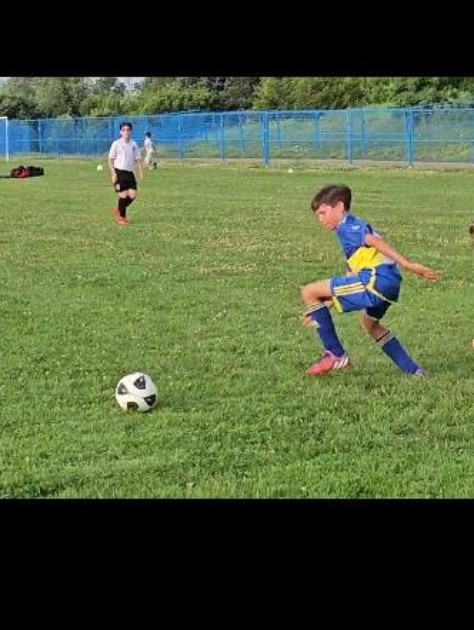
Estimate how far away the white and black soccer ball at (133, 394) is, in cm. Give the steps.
Endpoints: (114, 392), (157, 392)
Physical size ~ 24.9 cm
Size in the image = 157 - 114 = 43 px
Focal length ~ 1010 px
Depth = focal length * physical size / size in the image = 1010 * 24.9 / 43 = 584.9 cm
